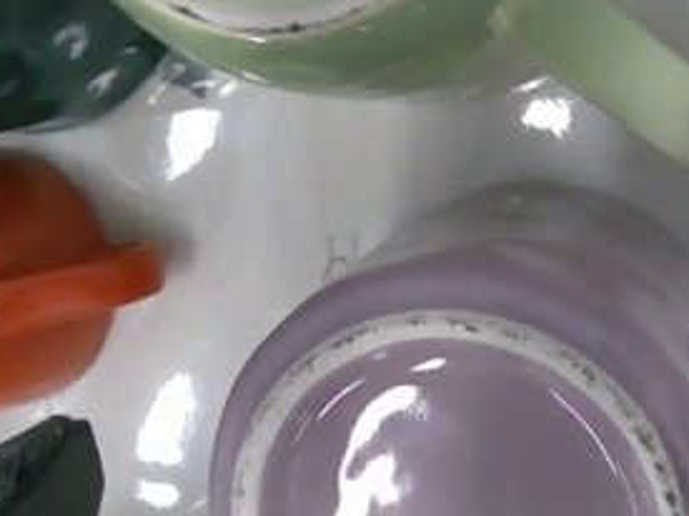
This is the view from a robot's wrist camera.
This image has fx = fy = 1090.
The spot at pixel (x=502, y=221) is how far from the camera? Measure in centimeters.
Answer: 19.1
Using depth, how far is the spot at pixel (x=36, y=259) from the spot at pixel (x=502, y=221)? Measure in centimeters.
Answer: 11.1
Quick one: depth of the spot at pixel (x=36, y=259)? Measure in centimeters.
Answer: 24.7
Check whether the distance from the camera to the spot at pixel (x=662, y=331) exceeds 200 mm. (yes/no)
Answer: no
